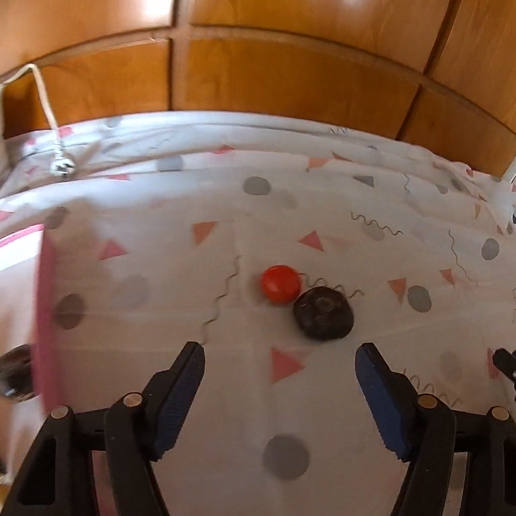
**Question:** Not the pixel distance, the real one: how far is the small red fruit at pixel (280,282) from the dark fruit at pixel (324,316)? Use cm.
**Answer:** 4.0 cm

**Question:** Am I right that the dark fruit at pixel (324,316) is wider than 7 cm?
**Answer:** No

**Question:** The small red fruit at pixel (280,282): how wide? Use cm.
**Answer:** 2.9 cm

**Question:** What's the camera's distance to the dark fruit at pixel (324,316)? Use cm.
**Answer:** 18.3 cm

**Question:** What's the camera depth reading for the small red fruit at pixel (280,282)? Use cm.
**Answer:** 19.4 cm

